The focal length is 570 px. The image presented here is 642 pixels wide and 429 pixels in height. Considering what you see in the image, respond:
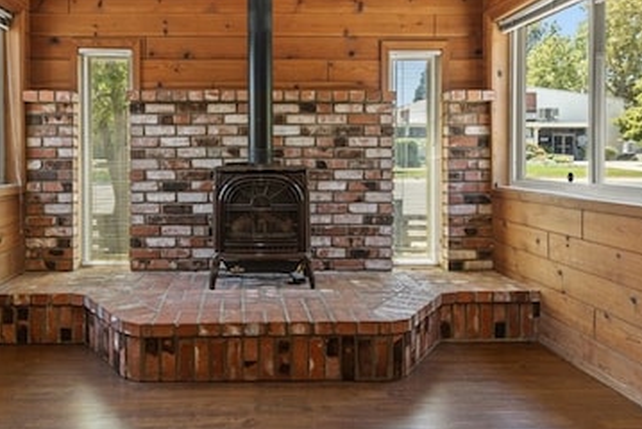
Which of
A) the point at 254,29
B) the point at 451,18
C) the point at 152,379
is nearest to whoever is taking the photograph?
the point at 152,379

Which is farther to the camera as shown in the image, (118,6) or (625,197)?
(118,6)

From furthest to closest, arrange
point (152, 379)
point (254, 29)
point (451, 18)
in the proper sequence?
point (451, 18) → point (254, 29) → point (152, 379)

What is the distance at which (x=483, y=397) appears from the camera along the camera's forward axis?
2581 mm

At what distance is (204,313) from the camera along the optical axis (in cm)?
267

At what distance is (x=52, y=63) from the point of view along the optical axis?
11.2 ft

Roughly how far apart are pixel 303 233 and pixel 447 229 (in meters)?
1.15

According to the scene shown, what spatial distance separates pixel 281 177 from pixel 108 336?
1.21 metres

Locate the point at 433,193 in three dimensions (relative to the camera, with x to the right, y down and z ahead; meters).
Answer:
(0.76, -0.16, 4.02)

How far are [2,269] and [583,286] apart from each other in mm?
3115

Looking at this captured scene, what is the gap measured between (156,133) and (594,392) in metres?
2.67

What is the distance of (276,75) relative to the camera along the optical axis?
364 centimetres

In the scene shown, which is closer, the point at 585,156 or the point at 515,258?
the point at 585,156

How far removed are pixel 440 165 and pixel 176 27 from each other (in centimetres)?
199

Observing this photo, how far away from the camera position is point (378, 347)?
268cm

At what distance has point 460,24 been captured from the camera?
3.78m

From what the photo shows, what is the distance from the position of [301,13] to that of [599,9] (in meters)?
1.69

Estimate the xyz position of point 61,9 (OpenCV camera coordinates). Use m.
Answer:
(-1.67, -1.32, 3.37)

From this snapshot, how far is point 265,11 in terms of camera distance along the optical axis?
3.10m

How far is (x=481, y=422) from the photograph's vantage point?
2343 millimetres

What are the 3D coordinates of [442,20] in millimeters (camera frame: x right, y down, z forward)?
(794, -1292, 3757)

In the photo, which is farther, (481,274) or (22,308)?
(481,274)

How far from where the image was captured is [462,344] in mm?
3279
